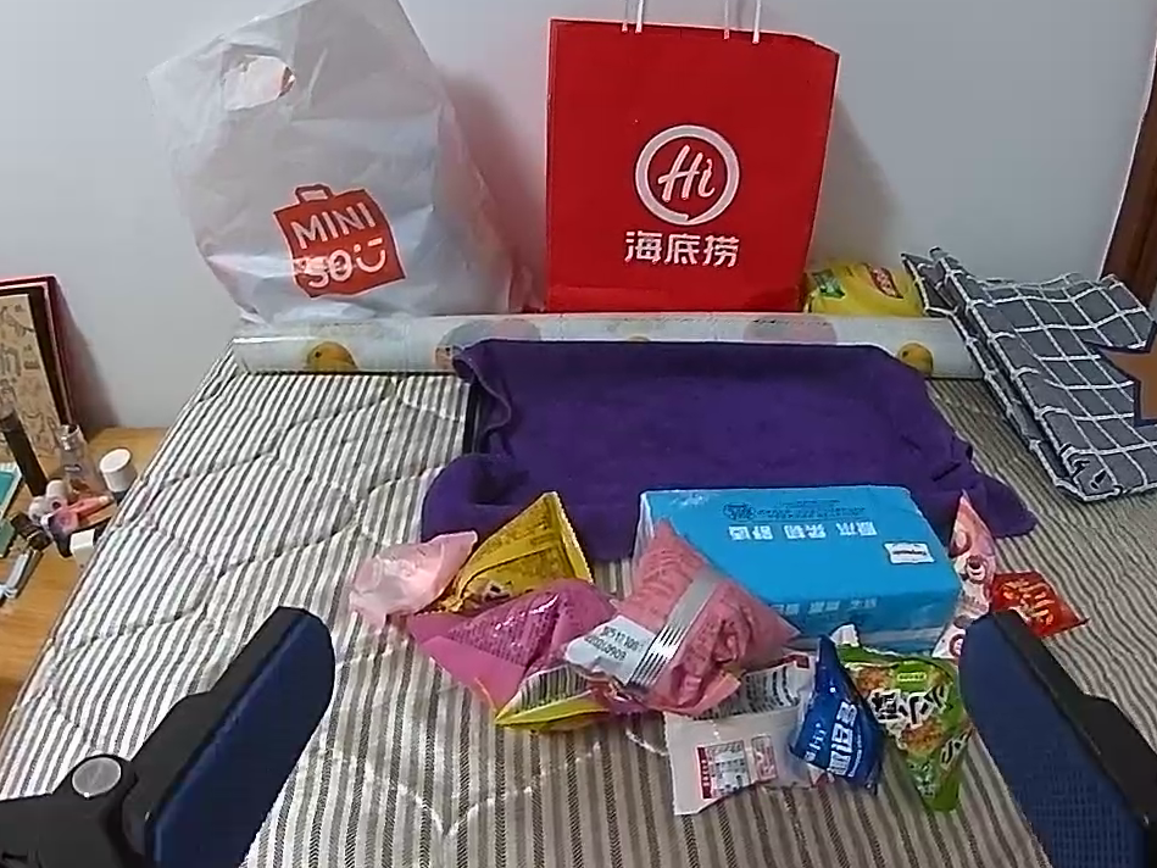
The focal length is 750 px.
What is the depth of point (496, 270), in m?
0.625
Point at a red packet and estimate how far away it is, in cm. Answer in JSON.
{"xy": [1016, 590], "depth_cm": 38.7}
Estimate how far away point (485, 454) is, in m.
0.454
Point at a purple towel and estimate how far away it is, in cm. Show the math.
Position in the image: (602, 426)
Edges: (468, 447), (969, 456)
Apparent size = sqrt((969 - 468)^2 + (456 - 447)^2) = 501 px
True size: about 33.6 cm
Depth = focal length * true size / apparent size = 750 * 33.6 / 501 = 50.3 cm
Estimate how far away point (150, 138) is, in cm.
59.1
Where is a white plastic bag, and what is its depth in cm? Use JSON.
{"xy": [326, 178], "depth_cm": 50.3}
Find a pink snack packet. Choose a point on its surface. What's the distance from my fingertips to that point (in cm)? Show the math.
Where the fingertips would meet: at (647, 595), depth: about 13.1 cm
Pink snack packet: at (684, 634), depth: about 27.2 cm
Forward = object depth - fingertip depth = 27.2 - 13.1 = 14.1 cm
Right of the fingertips: about 1.3 cm
Down from the fingertips: about 5.3 cm
Total distance = sqrt(forward^2 + right^2 + down^2) = sqrt(14.1^2 + 1.3^2 + 5.3^2) = 15.1 cm
